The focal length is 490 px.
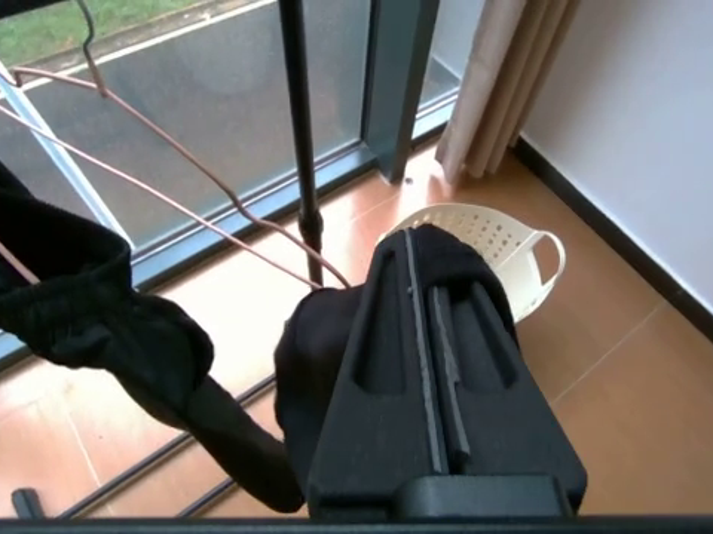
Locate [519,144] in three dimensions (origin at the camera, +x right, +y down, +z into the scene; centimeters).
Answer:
(58.9, -44.2, 170.5)

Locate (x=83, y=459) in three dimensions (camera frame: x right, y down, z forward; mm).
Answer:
(-695, 494, 1255)

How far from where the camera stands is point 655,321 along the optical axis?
141.5cm

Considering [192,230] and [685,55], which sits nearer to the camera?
[685,55]

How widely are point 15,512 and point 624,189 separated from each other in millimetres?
1834

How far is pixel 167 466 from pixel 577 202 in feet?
4.828

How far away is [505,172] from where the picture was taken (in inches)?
67.20

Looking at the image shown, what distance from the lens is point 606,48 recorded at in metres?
1.234

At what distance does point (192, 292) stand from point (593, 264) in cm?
126.9

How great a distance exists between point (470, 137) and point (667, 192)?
581mm

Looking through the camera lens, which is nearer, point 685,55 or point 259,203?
point 685,55

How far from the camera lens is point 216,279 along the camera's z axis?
1.510m

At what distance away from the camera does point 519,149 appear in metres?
1.715

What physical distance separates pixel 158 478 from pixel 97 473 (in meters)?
0.155

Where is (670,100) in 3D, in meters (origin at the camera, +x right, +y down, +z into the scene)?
(0.793, -0.422, 1.162)

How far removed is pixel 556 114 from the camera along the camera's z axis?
1502 mm

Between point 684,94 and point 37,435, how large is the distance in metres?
1.852

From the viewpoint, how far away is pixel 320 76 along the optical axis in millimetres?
1406

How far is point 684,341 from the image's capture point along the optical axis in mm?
1381

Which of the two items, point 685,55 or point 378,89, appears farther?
point 378,89

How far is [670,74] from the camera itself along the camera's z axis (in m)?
1.127
